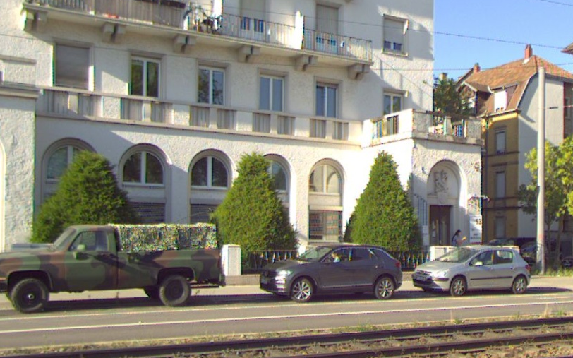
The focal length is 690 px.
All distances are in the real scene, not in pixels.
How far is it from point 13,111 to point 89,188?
3.29 m

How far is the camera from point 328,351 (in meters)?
8.31

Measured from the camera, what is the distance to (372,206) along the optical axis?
2648 centimetres

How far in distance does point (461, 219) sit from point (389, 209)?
5.35 m

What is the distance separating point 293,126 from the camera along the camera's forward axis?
31.1 m

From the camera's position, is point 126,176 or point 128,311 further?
point 126,176

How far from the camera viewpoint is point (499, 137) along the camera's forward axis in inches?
2291

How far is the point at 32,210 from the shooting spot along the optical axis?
21.9 meters

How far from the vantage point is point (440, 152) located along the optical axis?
2976 cm

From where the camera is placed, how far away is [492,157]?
58440 millimetres

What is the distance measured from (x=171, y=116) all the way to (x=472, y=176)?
13198 mm

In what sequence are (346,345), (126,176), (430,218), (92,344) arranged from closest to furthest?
1. (346,345)
2. (92,344)
3. (126,176)
4. (430,218)

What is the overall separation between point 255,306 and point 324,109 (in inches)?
698

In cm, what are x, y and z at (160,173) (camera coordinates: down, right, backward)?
(-19, -501, -2862)

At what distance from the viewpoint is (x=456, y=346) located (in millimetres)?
9224

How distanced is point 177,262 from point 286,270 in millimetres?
2897

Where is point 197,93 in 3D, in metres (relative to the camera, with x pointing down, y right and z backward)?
(-3.96, -4.27, -34.90)

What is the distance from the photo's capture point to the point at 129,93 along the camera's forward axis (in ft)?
92.3

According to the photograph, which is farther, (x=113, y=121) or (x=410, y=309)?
(x=113, y=121)

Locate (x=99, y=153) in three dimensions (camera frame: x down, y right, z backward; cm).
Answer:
(-73, -587, -2271)

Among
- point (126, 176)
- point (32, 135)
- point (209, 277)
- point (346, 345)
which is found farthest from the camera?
point (126, 176)

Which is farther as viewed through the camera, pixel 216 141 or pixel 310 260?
pixel 216 141

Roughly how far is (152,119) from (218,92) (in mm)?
3223
